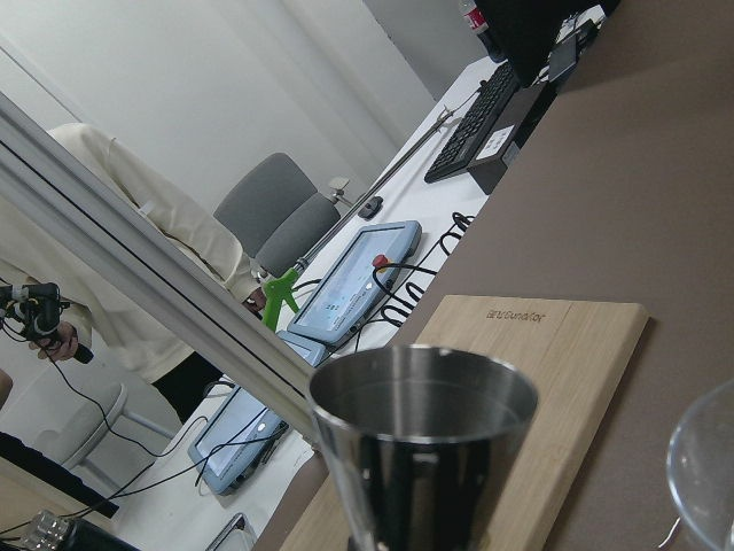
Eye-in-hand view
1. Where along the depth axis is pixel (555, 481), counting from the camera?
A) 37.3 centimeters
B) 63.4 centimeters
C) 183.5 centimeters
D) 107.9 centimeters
A) 37.3 centimeters
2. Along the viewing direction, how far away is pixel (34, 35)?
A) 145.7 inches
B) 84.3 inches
B) 84.3 inches
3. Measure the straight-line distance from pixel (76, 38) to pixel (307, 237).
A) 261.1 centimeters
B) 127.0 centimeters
B) 127.0 centimeters
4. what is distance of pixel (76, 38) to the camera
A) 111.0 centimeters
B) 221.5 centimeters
B) 221.5 centimeters
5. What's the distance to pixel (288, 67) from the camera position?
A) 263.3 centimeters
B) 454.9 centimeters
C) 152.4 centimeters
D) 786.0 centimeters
A) 263.3 centimeters
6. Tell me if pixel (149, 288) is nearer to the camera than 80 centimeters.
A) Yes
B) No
A) Yes
